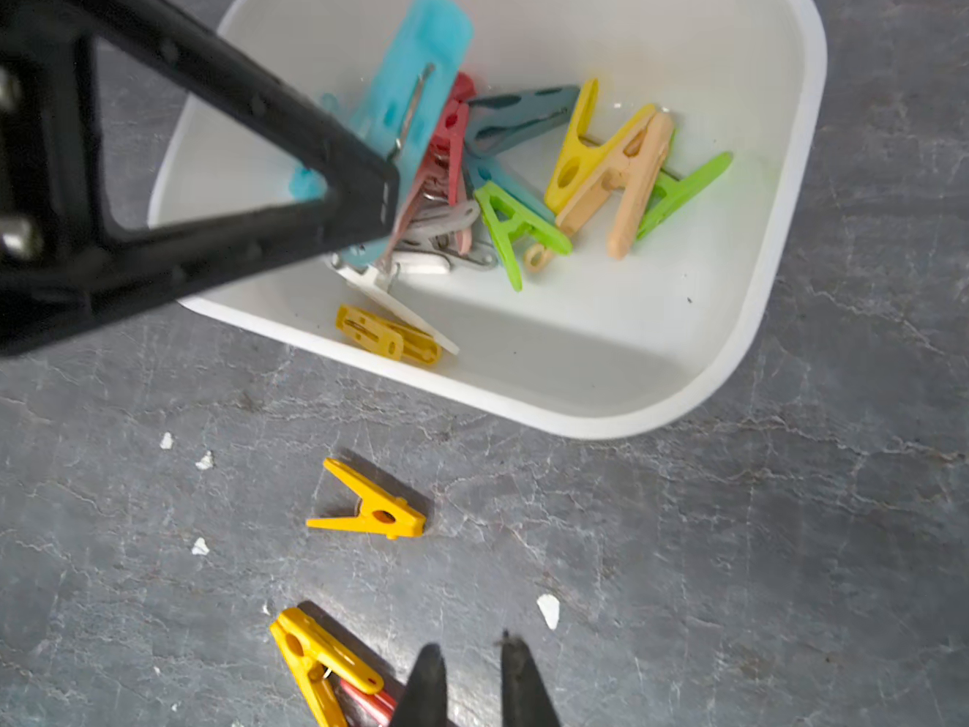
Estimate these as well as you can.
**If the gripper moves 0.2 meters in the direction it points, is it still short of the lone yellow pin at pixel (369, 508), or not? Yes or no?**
No

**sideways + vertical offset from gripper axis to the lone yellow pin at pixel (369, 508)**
43 millimeters left, then 53 millimeters down

